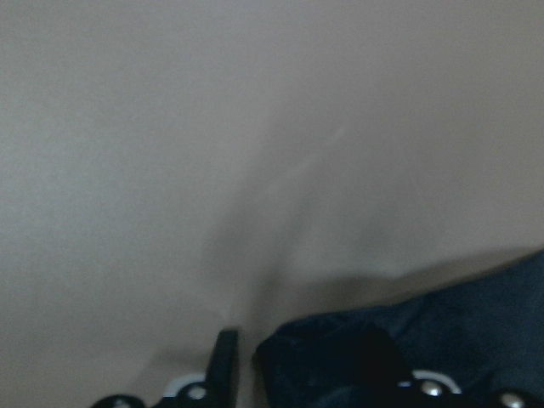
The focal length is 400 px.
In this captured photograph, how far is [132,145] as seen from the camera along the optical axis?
151 millimetres

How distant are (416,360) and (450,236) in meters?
0.059

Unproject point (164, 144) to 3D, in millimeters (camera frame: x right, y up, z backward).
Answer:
(-42, 24, -154)

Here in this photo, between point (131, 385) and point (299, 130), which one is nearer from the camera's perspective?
point (131, 385)

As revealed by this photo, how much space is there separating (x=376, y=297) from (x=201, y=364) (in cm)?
7.8

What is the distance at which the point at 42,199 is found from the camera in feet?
0.469

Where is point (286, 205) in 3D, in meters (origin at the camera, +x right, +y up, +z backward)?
(0.006, 0.000, -0.166)

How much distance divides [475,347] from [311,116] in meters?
0.120

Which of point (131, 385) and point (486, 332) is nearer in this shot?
point (131, 385)

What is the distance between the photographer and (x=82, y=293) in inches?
5.64

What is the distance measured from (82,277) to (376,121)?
0.138 m

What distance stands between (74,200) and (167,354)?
6.7cm

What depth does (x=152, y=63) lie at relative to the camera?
0.154 metres

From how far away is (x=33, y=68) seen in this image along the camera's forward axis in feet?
0.480

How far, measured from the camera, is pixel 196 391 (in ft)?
0.365

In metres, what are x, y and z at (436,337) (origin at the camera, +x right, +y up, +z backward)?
(0.069, -0.056, -0.167)

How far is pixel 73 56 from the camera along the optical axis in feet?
0.490

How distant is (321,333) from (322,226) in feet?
0.144

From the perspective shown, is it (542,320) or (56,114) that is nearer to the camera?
(56,114)

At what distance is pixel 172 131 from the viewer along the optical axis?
0.509 ft

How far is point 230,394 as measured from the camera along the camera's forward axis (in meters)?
0.123
